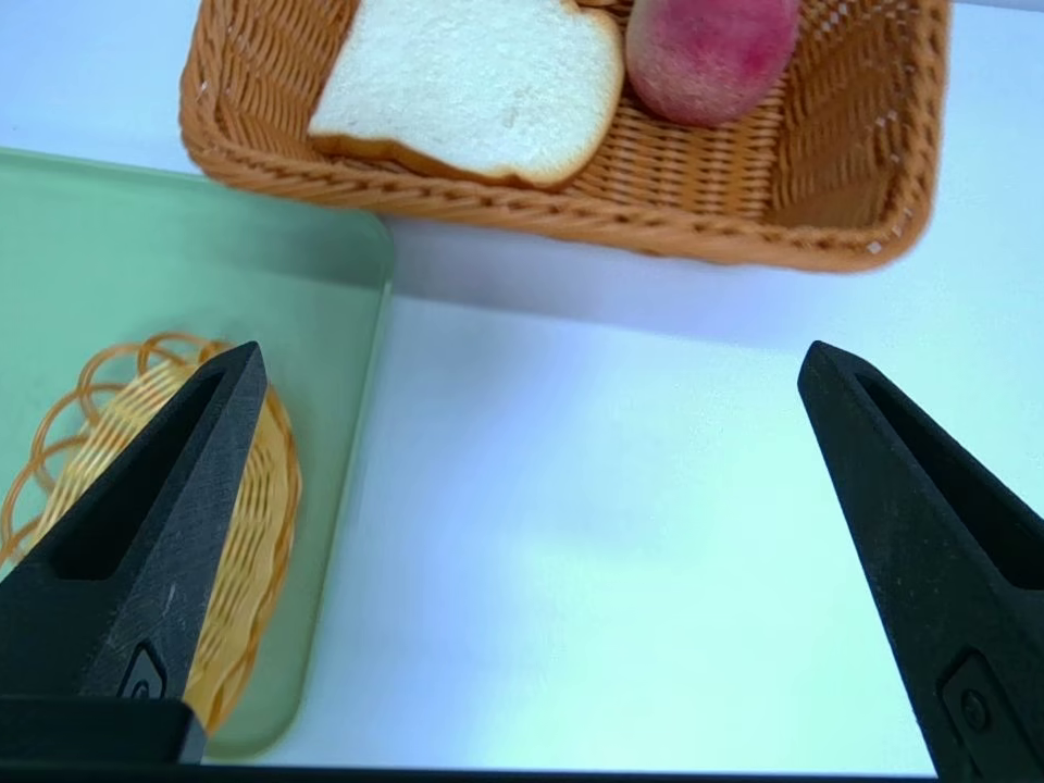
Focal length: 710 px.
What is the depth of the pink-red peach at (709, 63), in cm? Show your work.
True size ≈ 6.8 cm
Edge pixels: (626, 63), (786, 63)
Size in pixels = 786 - 626 = 160 px
Distance from the camera = focal length · true size / size in pixels = 710 · 6.8 / 160 = 30.2 cm
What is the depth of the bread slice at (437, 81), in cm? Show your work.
True size ≈ 13.6 cm
Edge pixels: (332, 71), (617, 100)
Size in pixels = √((617 - 332)² + (100 - 71)²) = 286 px
Distance from the camera = focal length · true size / size in pixels = 710 · 13.6 / 286 = 33.8 cm
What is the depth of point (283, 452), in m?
0.307
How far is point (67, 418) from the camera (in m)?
0.345
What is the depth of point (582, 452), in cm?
33.4
